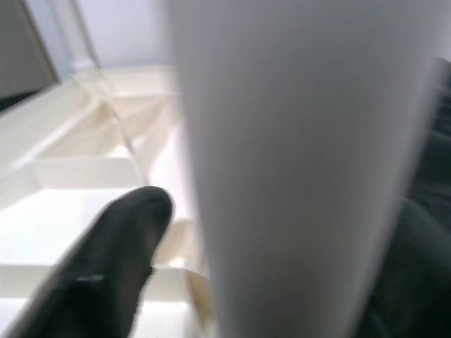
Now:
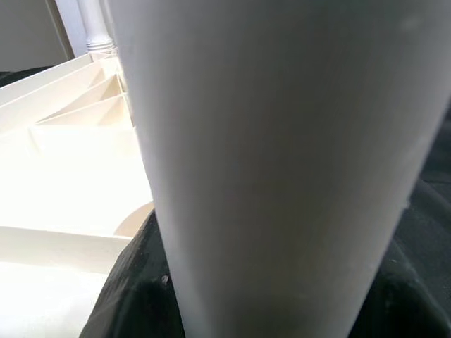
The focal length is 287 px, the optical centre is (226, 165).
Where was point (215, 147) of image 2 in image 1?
[215, 219]
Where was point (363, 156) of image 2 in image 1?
[334, 222]
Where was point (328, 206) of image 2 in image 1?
[310, 260]
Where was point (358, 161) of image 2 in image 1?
[331, 226]
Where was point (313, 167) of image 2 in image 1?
[295, 233]
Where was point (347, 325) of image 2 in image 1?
out of view
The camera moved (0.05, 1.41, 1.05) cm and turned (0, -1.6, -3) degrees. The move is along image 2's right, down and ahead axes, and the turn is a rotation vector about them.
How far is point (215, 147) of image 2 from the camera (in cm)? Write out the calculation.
Same point in image 1: (215, 219)
Lens distortion: small
With the camera's turn undone = (215, 219) rotated by (0, 1.6, 3) degrees = (220, 219)
Parallax in y = 219 − 147 = 72 px
Pixels from centre = 219 − 165 = 54 px
Depth = (focal length × move down − pixels from centre × move ahead) / parallax = (287 × 1.41 − 54 × 1.05) / 72 = (404.67 − 56.7) / 72 = 347.97 / 72 = 4.8 cm
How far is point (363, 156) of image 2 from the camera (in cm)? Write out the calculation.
Same point in image 1: (334, 222)
Lens distortion: small
With the camera's turn undone = (334, 222) rotated by (0, 1.6, 3) degrees = (340, 228)
Parallax in y = 228 − 156 = 72 px
Pixels from centre = 228 − 165 = 63 px
Depth = (focal length × move down − pixels from centre × move ahead) / parallax = (287 × 1.41 − 63 × 1.05) / 72 = (404.67 − 66.15) / 72 = 338.52 / 72 = 4.7 cm
